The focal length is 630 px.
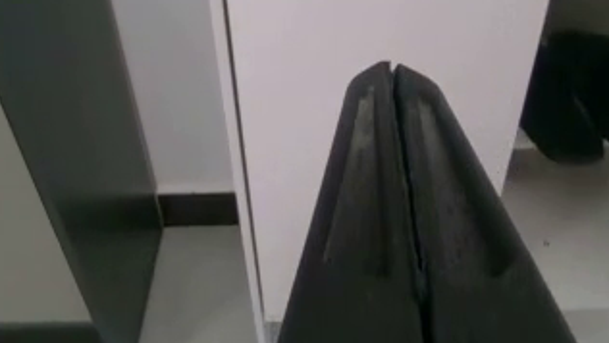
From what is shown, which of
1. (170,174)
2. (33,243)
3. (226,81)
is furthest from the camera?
(170,174)

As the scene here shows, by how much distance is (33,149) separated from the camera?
1.854ft

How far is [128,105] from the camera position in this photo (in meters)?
0.815

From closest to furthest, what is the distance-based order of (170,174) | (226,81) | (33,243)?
(226,81) < (33,243) < (170,174)

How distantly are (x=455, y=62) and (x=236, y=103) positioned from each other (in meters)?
0.179

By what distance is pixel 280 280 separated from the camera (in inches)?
26.99

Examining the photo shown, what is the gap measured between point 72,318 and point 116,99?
10.11 inches

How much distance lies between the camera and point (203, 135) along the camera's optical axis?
2.920 feet

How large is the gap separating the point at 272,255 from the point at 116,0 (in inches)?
13.82

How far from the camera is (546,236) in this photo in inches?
31.61

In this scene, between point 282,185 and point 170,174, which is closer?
point 282,185

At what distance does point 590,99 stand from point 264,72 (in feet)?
1.254

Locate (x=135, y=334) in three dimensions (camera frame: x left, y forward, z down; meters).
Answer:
(0.222, 0.869, 0.214)

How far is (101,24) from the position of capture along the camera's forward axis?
71.3 cm

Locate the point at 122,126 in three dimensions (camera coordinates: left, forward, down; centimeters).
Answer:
(22.8, 80.2, -5.8)

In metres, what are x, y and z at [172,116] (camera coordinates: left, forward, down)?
(0.179, 0.865, -0.076)

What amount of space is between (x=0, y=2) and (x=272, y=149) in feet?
0.809

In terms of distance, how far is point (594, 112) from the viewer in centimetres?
64.8

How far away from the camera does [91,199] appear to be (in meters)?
0.708

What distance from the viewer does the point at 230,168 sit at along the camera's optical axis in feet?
3.076

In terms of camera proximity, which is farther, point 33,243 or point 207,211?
point 207,211

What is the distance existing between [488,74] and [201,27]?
0.395 meters
